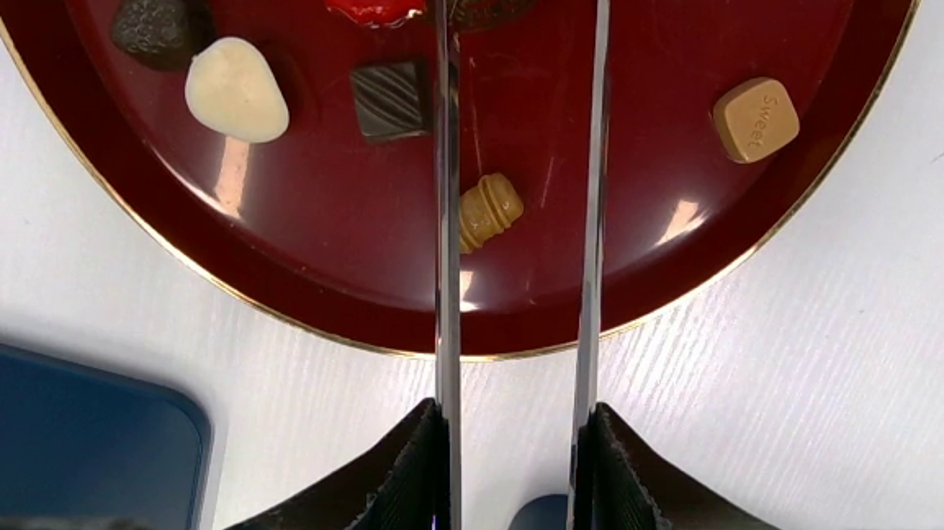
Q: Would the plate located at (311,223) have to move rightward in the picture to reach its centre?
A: yes
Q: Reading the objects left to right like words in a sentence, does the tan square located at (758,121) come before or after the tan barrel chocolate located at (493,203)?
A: after
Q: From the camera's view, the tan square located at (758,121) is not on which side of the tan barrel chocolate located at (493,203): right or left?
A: left
